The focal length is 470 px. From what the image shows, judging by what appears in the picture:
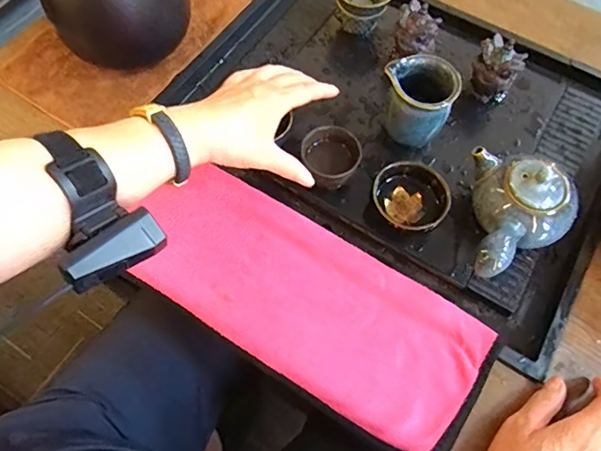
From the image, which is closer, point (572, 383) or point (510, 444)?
point (510, 444)

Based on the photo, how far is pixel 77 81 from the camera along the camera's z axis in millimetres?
536

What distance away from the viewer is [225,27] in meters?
0.578

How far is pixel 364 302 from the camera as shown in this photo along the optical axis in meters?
0.430

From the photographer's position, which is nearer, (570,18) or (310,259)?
(310,259)

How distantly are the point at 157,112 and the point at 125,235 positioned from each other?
0.331 feet

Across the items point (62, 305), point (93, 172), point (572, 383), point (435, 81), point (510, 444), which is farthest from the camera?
point (62, 305)

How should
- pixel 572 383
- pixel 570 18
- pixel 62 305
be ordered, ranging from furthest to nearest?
pixel 62 305 → pixel 570 18 → pixel 572 383

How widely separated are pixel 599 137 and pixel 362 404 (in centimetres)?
42.0

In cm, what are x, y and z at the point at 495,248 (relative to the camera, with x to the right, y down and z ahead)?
(16.6, 2.0, 39.9)

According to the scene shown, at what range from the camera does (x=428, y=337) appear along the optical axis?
0.421 metres

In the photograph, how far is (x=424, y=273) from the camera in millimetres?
481

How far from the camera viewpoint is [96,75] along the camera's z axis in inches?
21.16

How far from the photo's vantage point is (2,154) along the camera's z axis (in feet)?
0.945

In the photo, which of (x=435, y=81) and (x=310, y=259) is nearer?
(x=310, y=259)

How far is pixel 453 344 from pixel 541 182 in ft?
0.549

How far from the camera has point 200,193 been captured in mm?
469

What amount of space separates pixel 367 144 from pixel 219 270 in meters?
0.220

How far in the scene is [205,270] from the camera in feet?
1.447

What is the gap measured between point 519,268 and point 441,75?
8.37 inches

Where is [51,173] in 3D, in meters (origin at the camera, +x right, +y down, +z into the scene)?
(-0.160, -0.034, 0.301)

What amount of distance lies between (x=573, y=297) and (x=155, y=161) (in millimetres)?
397

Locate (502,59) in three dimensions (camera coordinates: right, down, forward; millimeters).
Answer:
(216, -177, 501)
